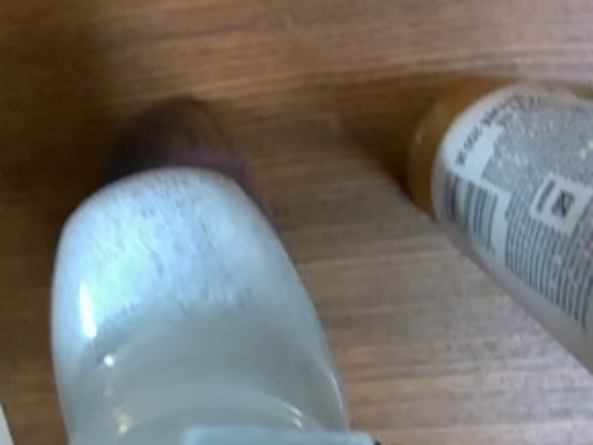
the spot at (380,37) depth estimate: 20.0 centimetres
the spot at (175,70) depth (from camera): 19.2 centimetres
the spot at (392,193) depth value: 21.4 centimetres
the spot at (239,101) camera range: 19.8 centimetres
